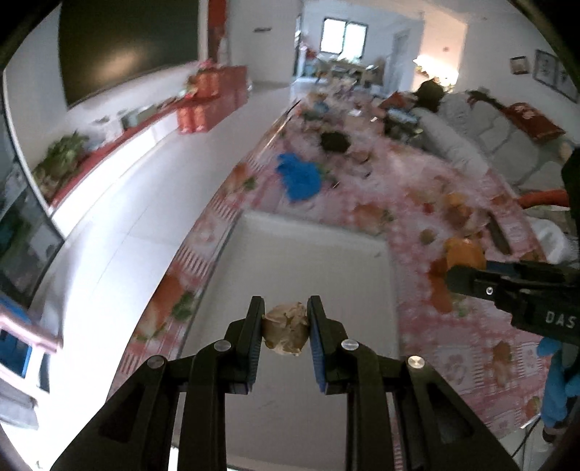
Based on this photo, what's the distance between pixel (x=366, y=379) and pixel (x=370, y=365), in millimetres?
7 mm
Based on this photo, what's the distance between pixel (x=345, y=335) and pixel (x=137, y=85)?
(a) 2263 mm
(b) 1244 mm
(a)
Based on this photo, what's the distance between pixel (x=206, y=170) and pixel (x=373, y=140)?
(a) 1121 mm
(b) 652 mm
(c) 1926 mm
(a)
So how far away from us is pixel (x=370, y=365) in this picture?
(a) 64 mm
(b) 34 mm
(a)
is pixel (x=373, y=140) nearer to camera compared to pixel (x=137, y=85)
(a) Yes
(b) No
(a)
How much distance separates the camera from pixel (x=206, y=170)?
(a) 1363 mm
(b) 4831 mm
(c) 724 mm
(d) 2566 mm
(a)
